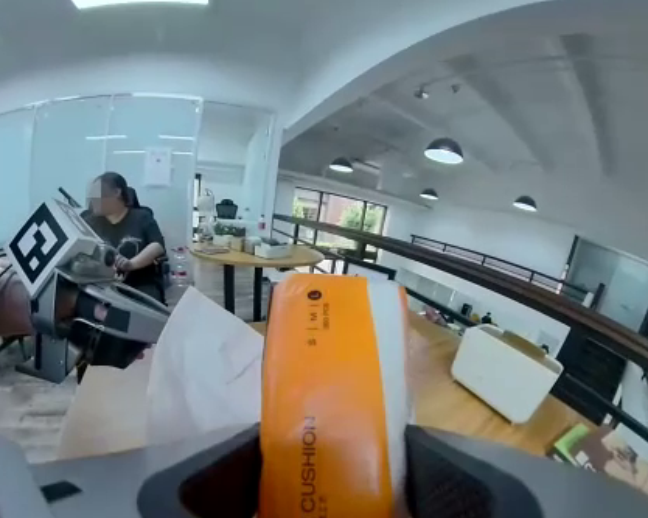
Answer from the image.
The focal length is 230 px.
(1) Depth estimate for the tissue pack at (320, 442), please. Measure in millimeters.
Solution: About 62 millimeters
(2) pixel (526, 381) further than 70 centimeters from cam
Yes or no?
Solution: No
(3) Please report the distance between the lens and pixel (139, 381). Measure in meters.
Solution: About 0.324 meters
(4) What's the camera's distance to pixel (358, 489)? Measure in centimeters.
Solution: About 5.3 centimeters
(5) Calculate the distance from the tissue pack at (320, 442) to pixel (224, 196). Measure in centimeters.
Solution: About 360.9 centimeters
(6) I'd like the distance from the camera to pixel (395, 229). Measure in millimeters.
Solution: About 6025 millimeters
